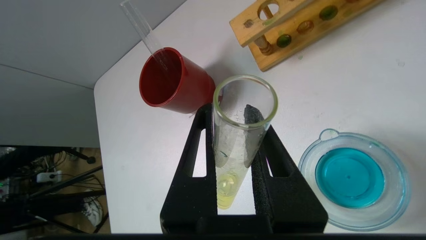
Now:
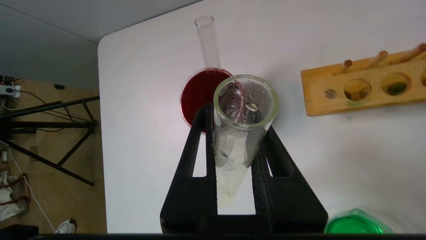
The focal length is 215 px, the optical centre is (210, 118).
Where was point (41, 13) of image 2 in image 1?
[41, 68]
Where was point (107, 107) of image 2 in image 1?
[104, 136]
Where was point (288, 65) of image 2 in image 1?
[236, 39]
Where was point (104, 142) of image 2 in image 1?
[104, 168]
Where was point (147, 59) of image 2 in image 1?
[129, 84]
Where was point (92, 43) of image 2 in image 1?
[88, 89]
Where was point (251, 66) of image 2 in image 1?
[207, 53]
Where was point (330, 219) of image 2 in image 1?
[317, 163]
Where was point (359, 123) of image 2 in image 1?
[310, 59]
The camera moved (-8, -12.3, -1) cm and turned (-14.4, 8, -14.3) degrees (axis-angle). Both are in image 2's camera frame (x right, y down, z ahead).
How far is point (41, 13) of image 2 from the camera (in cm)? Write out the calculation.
In image 1: (41, 68)
Lens distortion: small
Corrected for the turn = (41, 68) rotated by (14.4, -8, 14.3) degrees = (-12, -65)
Parallax in y = -65 − 13 = -78 px
Pixels from centre = -65 − 118 = -183 px
Depth = (focal length × move down − pixels from centre × move ahead) / parallax = (215 × (-12.3) − (-183) × (-1)) / (-78) = (-2644.5 − 183) / (-78) = -2827.5 / (-78) = 36.2 cm
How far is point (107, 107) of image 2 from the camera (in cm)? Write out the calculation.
In image 1: (104, 136)
Lens distortion: small
Corrected for the turn = (104, 136) rotated by (14.4, -8, 14.3) degrees = (66, 47)
Parallax in y = 47 − 107 = -60 px
Pixels from centre = 47 − 118 = -71 px
Depth = (focal length × move down − pixels from centre × move ahead) / parallax = (215 × (-12.3) − (-71) × (-1)) / (-60) = (-2644.5 − 71) / (-60) = -2715.5 / (-60) = 45.3 cm
